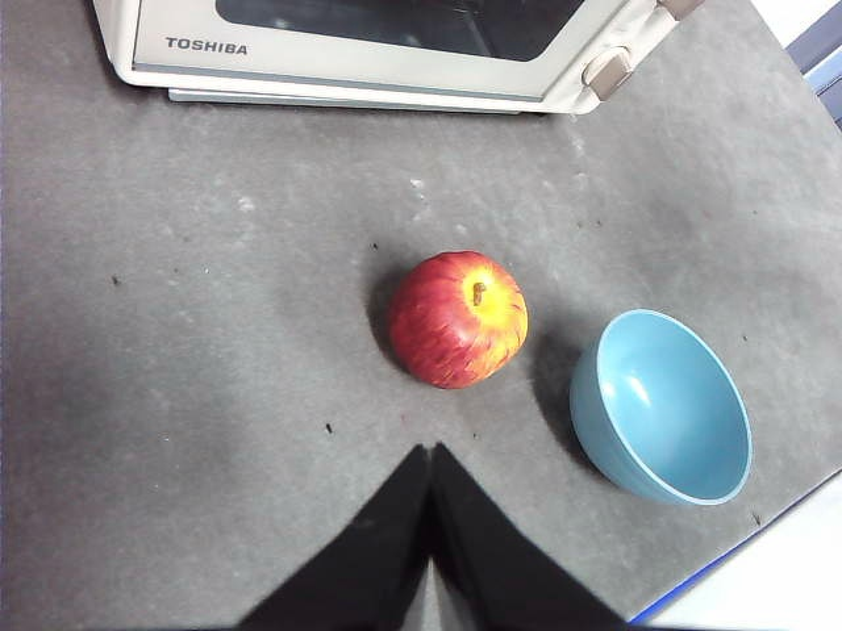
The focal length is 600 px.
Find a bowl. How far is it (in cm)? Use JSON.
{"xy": [655, 404], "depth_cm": 42.0}
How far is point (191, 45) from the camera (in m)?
0.310
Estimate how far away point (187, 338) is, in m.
0.297
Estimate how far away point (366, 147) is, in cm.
41.5
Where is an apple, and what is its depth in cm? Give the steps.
Position in the image: (457, 309)
Edges: (404, 363), (508, 274)
Apparent span = sqrt((508 - 404)**2 + (363 - 274)**2) = 137 px
Actual span ~ 7.6 cm
Depth = focal length * actual span / apparent span = 600 * 7.6 / 137 = 33.3 cm
